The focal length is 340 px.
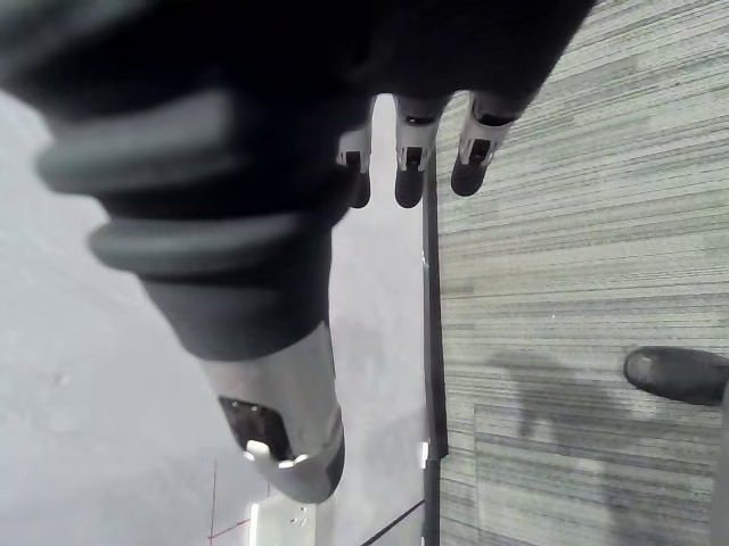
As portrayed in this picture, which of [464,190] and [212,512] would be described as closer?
[464,190]

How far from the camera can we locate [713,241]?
455 mm

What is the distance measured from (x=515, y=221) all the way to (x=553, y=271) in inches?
4.38

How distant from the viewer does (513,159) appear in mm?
633

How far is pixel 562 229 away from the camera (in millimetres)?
567

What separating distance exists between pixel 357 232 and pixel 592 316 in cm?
38.3

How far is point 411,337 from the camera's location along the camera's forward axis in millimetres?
598

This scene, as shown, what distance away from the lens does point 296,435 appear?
6.9 centimetres

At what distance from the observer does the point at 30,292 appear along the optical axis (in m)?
0.203

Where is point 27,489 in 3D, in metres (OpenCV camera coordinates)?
(-0.191, 0.119, 0.194)

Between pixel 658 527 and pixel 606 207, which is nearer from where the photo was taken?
pixel 658 527

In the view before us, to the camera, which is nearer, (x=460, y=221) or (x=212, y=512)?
(x=212, y=512)

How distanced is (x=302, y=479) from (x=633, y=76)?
0.754 meters

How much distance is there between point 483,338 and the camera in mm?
613

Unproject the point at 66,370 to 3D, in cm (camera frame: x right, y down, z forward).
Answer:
(-18.2, 5.3, 21.5)

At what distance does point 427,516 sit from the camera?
58.4 centimetres

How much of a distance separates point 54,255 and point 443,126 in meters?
0.714

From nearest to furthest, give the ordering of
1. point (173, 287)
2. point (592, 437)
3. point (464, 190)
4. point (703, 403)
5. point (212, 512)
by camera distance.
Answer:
point (173, 287) < point (464, 190) < point (212, 512) < point (703, 403) < point (592, 437)

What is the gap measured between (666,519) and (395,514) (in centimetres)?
35.8

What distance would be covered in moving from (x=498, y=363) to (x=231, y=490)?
462 millimetres

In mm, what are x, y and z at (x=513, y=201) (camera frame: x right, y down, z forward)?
(286, -153, 621)

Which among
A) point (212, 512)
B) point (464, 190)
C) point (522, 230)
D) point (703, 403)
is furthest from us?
point (522, 230)

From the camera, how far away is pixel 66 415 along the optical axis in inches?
8.39
